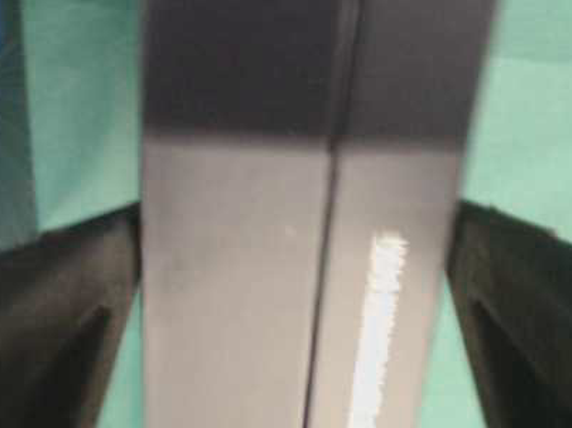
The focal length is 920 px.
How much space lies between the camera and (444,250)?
14.2cm

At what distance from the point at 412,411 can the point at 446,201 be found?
4.2 centimetres

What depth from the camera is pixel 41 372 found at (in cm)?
11.7

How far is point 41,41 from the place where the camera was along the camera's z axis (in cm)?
25.1

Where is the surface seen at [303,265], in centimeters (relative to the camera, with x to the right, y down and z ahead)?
(0.3, 0.8, 14.4)

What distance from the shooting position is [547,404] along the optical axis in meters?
0.12

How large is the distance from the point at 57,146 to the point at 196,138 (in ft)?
0.46

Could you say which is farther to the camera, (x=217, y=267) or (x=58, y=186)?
(x=58, y=186)

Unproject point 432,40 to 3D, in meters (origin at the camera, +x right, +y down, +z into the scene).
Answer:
(0.020, -0.024, 0.125)

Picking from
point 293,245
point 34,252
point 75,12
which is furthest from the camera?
point 75,12

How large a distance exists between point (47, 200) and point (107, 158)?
0.079 ft

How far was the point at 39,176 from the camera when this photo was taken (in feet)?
0.89

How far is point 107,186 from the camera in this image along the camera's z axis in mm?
273

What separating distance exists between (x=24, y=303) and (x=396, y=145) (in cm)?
5.7

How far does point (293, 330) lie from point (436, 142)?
4.0 centimetres

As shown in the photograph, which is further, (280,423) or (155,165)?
(280,423)

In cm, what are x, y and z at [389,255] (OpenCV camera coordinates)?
(1.6, 0.6, 14.2)

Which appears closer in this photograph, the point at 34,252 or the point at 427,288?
the point at 34,252

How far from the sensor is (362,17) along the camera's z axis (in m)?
0.12

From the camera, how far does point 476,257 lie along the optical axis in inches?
5.41

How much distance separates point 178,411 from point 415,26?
0.265ft

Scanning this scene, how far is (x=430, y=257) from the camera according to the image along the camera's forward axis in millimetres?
142

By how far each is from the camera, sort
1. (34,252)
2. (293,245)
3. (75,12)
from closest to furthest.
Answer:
(34,252) < (293,245) < (75,12)
